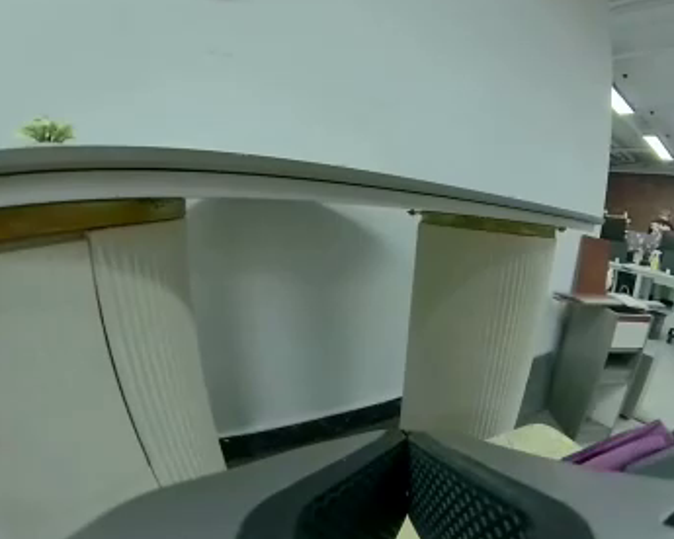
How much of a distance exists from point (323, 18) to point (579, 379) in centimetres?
173.6

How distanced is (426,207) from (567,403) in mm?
1544

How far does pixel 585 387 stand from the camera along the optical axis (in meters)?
0.996

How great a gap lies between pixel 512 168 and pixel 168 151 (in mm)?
1117

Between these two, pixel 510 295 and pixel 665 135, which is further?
pixel 665 135

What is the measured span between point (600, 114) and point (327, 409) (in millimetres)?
1909

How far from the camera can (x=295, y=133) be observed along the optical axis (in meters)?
0.695

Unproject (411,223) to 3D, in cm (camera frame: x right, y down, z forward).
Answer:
(21.3, -13.7, 83.9)

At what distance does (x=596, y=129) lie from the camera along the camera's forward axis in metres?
1.075

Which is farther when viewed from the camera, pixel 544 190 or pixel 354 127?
pixel 544 190

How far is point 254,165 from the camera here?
188 millimetres

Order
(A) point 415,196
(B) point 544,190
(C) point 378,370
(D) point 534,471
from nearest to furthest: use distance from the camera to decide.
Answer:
1. (D) point 534,471
2. (A) point 415,196
3. (C) point 378,370
4. (B) point 544,190

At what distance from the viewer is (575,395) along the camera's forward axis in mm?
1057

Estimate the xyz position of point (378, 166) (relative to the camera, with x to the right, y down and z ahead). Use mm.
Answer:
(104, -280, 779)

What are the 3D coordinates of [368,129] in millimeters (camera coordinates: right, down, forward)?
(72, -372, 747)

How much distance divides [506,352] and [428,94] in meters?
0.746

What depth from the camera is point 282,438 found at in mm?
837

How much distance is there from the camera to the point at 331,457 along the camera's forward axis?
0.287ft

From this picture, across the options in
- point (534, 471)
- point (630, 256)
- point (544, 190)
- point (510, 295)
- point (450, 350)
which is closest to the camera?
point (534, 471)

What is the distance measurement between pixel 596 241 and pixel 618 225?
2088 millimetres

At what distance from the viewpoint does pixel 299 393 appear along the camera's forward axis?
0.832 m

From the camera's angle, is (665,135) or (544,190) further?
(665,135)

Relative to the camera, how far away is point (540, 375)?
1254 millimetres
